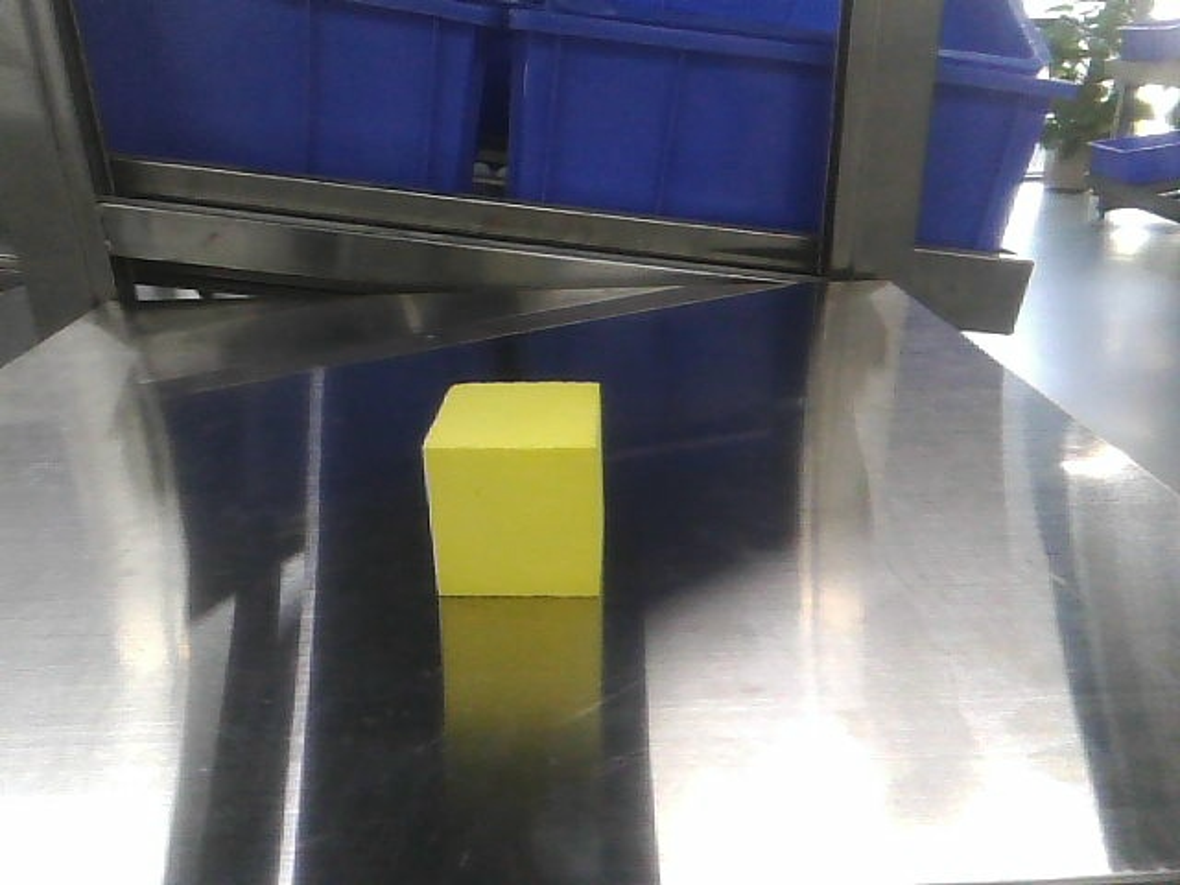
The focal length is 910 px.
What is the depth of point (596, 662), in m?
0.338
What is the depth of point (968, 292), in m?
0.794
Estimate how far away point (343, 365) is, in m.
0.786
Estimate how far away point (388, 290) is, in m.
0.722
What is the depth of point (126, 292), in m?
0.740
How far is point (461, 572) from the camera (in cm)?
32.5
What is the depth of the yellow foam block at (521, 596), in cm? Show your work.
Edge pixels: (439, 596), (603, 596)
Actual size ~ 5.9 cm
Size in pixels = 603 - 439 = 164 px
Depth = focal length * actual size / size in pixels = 910 * 5.9 / 164 = 32.7 cm
